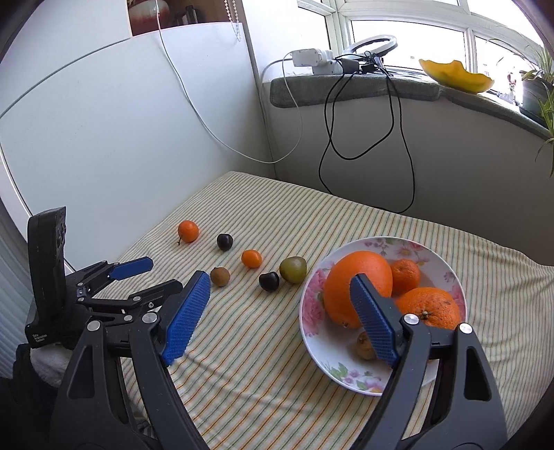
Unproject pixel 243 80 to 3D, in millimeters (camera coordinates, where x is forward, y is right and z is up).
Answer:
(471, -91, 366)

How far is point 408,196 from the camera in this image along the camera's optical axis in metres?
0.447

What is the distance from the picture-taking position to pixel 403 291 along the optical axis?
0.594ft

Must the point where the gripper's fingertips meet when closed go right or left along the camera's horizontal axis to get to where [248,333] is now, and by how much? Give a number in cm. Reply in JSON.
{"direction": "left", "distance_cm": 3.3}

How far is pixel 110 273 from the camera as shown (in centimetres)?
18.0

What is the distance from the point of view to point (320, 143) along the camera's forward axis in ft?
1.675

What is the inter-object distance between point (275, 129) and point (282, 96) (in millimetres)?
108

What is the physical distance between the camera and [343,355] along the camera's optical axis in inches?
6.17

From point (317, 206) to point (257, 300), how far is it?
0.180 meters

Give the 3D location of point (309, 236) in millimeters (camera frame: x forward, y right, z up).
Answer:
(300, 44, -26)

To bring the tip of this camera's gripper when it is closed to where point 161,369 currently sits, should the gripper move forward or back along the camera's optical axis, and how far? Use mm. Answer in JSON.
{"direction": "back", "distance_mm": 84}

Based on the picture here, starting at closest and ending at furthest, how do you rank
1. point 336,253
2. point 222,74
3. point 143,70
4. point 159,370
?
point 159,370 < point 336,253 < point 143,70 < point 222,74

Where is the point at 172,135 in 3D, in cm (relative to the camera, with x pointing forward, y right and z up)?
(38.0, -22.0, 17.4)

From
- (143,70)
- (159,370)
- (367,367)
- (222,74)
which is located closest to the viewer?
(159,370)

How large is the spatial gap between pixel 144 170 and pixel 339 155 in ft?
1.454

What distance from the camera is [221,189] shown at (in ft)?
1.479

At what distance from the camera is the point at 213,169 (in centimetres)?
49.4

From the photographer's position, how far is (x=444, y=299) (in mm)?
125

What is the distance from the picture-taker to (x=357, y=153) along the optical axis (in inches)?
18.25

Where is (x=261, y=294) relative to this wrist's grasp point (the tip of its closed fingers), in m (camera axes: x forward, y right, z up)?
(0.114, -0.021, -0.054)

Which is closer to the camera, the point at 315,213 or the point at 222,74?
the point at 315,213

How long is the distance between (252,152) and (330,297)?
49.8 cm

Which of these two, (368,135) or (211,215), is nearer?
(211,215)

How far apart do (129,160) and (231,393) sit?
0.404 meters

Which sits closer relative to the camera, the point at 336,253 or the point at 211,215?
the point at 336,253

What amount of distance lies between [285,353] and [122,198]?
1.260 ft

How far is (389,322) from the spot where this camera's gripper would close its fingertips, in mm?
74
